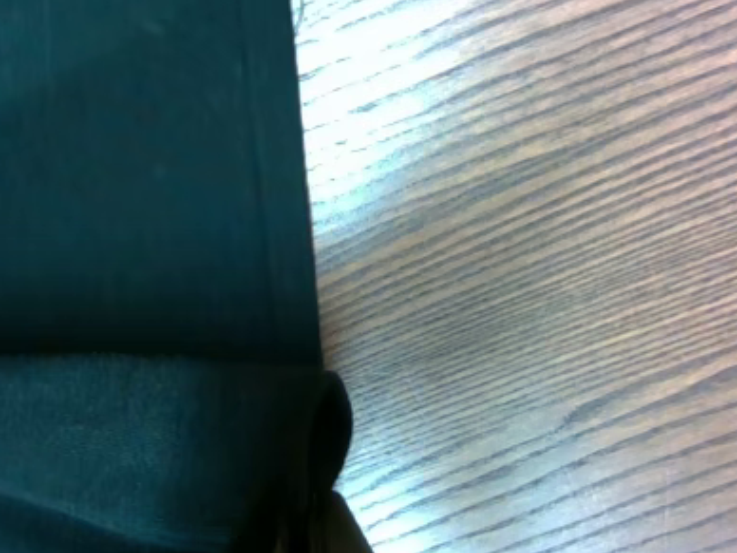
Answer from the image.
The spot at pixel <447, 65> appears at a camera distance of 8.8 inches.
The straight-line distance between the spot at pixel <280, 18> and the spot at pixel <137, 137> is 2.7 inches.
The distance separating the spot at pixel <56, 343> and the spot at pixel <97, 213> is roughly 2.3 inches.
From the look of it, the spot at pixel <280, 18> is 8.6 inches from the camera.
The distance from the spot at pixel <111, 358> to the spot at pixel <192, 483> is 2.4 inches.
The estimated depth of the spot at pixel <137, 137> from the camera is 8.9 inches.
The distance from the camera to the spot at pixel <111, 358> is 9.4 inches.
